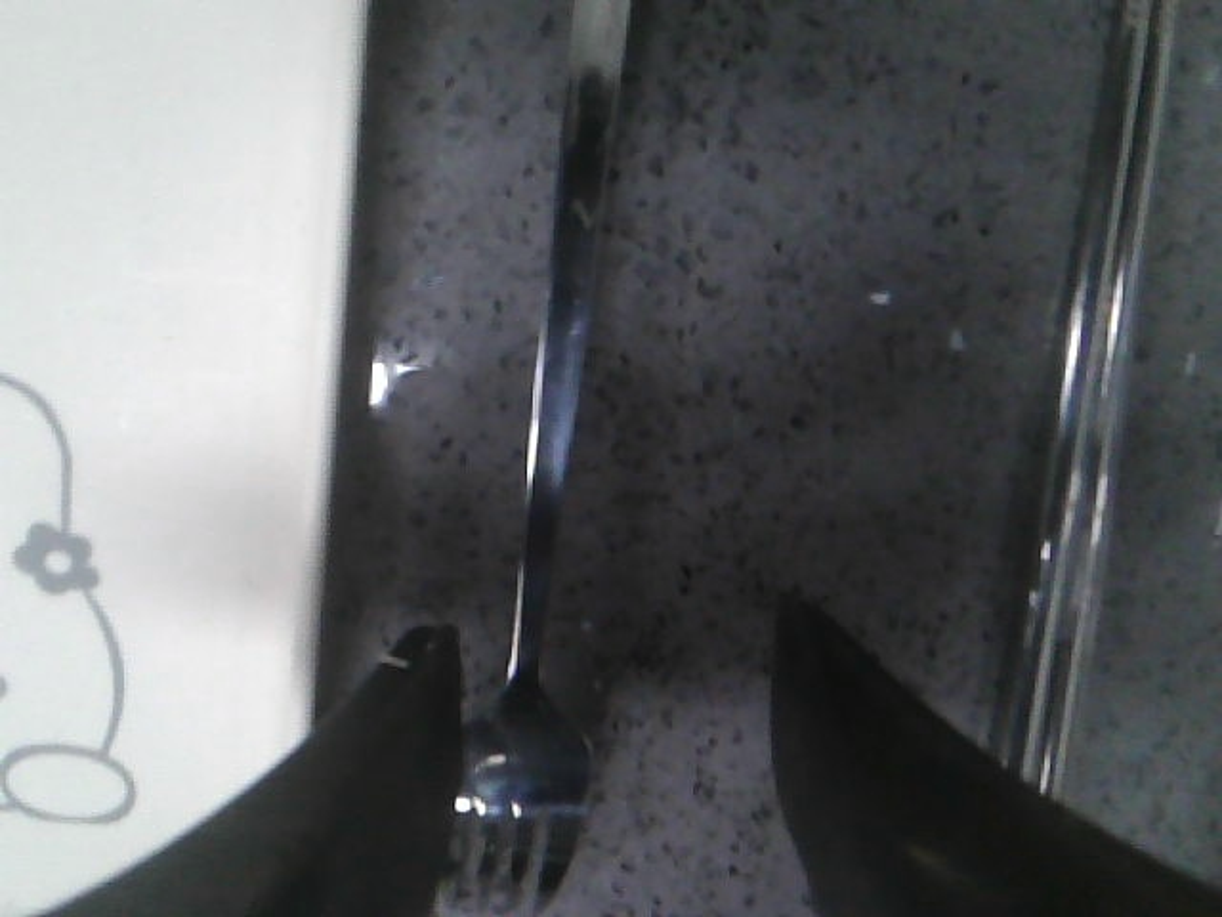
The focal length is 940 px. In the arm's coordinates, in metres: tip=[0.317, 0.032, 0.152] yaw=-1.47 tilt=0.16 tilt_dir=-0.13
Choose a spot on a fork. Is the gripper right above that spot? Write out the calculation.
Fork: pixel (520, 807)
Where the gripper would land: (617, 585)
Error right in the image ≈ -0.016 m
Error up in the image ≈ -0.034 m
Image right, in the arm's axes = (cos(yaw), sin(yaw)) = (cos(-1.47), sin(-1.47)) = (0.101, -0.995)
Image up, in the arm's axes = (-sin(yaw), cos(yaw)) = (0.995, 0.101)
Move = error right × image right + error up × image up = -0.016 × (0.101, -0.995) + (-0.034) × (0.995, 0.101) = (-0.035, 0.012) m
Target = tip + move = (0.317, 0.032) + (-0.035, 0.012) = (0.282, 0.044) m
Distance to move = √((-0.035)² + 0.012²) = 0.037 m
Lined up (within 0.02 m)? 0.037 ≥ 0.02, so no
